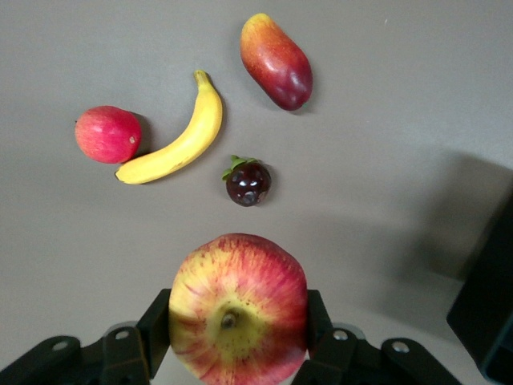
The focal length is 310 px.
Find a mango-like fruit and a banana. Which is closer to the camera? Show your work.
Mango-like fruit: pixel (275, 62), depth ≈ 36.0 cm
Banana: pixel (148, 168), depth ≈ 41.9 cm
Comparison: 36.0 < 41.9
Closer to the camera: mango-like fruit
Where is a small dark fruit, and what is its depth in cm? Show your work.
Position in the image: (248, 178)
Opposite edges: (224, 170), (267, 191)
Size in the image = sqrt((267 - 224)^2 + (191 - 170)^2) = 48 px
Physical size ≈ 6.4 cm
Distance = focal length * physical size / size in the image = 310 * 6.4 / 48 = 41.3 cm
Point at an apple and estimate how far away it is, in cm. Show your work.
Position in the image: (237, 298)
Opposite edges: (169, 309), (306, 309)
Size in the image = 306 - 169 = 137 px
Physical size ≈ 6.1 cm
Distance = focal length * physical size / size in the image = 310 * 6.1 / 137 = 13.8 cm
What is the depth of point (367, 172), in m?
0.426
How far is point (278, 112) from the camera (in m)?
0.423
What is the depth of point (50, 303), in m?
0.520
